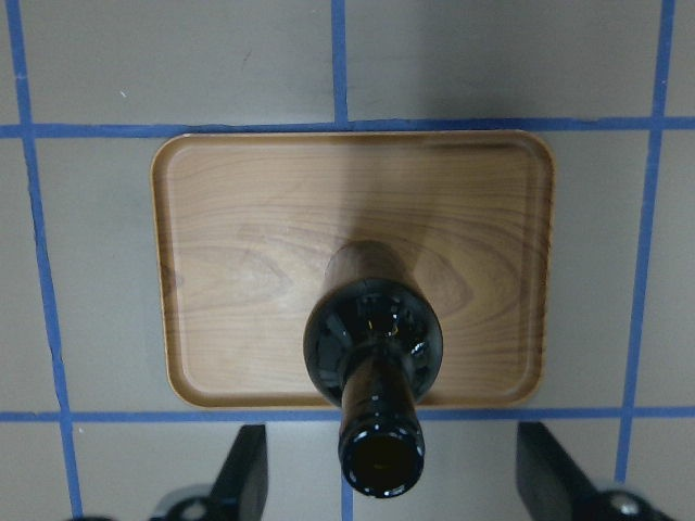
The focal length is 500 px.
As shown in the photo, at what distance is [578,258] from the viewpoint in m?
0.41

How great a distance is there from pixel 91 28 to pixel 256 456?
0.37 metres

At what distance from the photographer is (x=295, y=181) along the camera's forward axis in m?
0.40

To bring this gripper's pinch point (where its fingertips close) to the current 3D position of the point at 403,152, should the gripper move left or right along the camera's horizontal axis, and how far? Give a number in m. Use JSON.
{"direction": "right", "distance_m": 0.028}

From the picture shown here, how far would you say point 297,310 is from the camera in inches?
16.35

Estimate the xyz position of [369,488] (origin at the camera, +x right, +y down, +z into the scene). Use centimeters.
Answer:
(0.6, 8.1, 17.7)

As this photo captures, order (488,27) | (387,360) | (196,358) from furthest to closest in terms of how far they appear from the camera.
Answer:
(196,358), (488,27), (387,360)

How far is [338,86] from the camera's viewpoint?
38.3 centimetres

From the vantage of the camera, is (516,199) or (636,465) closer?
(516,199)

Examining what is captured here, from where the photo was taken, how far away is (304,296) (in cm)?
41.3

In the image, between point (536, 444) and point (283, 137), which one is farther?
point (283, 137)

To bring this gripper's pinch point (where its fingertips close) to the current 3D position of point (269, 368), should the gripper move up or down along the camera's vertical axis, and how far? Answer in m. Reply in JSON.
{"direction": "down", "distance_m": 0.034}

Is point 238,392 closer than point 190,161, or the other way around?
point 190,161

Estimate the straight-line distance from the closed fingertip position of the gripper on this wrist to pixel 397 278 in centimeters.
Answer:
11.7

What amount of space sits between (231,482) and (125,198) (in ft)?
1.10

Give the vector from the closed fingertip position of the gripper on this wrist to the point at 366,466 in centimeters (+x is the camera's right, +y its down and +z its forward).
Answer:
(-0.7, 1.4, 1.5)

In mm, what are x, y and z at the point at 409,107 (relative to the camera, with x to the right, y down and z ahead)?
(44, -117, 386)

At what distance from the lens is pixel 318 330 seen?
0.25 m

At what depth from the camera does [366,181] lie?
1.297 ft

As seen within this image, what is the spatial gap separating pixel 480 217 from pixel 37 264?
0.36m

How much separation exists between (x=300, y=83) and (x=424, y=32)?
0.10 m

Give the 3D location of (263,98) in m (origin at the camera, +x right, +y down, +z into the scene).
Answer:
(-0.068, -0.124, 0.384)

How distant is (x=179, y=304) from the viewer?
414mm

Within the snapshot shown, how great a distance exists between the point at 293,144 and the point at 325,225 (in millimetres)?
67

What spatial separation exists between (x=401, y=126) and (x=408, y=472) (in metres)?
0.28

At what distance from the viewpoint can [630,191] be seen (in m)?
0.40

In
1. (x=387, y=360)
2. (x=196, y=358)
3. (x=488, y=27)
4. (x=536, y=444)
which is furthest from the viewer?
(x=196, y=358)
